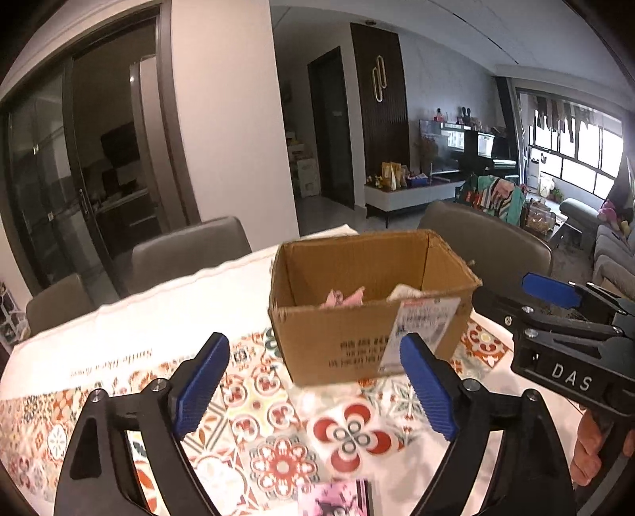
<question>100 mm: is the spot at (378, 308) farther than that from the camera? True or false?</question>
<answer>true</answer>
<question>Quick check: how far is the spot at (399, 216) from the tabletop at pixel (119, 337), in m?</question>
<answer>2.665 m</answer>
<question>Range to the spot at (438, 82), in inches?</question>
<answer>87.1 in</answer>
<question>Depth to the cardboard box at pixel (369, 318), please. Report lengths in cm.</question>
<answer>23.7 cm</answer>
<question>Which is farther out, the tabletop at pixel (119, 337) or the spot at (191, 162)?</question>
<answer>the spot at (191, 162)</answer>
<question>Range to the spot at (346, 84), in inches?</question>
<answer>83.9 in</answer>
